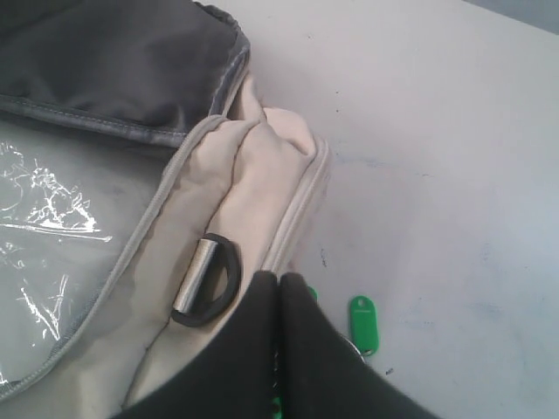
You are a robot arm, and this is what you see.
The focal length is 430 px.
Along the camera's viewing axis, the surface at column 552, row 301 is 390 millimetres out.
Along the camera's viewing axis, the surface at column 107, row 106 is 293 millimetres out.
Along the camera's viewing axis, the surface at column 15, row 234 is 295 millimetres out.
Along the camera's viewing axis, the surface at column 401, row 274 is 386 millimetres out.
